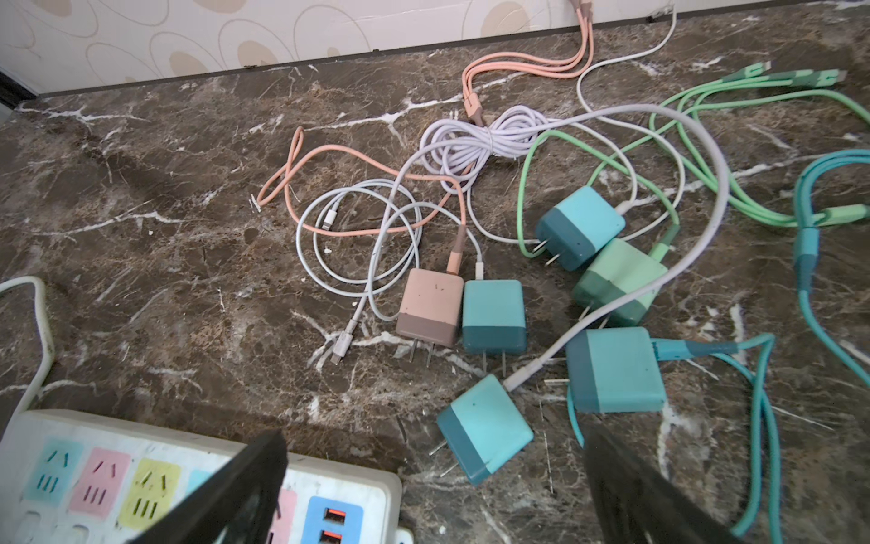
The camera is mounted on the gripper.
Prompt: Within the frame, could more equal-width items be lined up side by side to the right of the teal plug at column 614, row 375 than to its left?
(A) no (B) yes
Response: A

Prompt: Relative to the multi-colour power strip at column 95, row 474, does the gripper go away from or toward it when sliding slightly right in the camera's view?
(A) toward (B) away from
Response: B

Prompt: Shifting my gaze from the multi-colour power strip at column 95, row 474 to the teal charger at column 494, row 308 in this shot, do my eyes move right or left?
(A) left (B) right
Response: B

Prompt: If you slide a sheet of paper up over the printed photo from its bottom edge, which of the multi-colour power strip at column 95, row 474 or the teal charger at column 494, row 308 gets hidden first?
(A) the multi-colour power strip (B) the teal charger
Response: A

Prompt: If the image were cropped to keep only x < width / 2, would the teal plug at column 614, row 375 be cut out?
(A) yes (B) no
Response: A

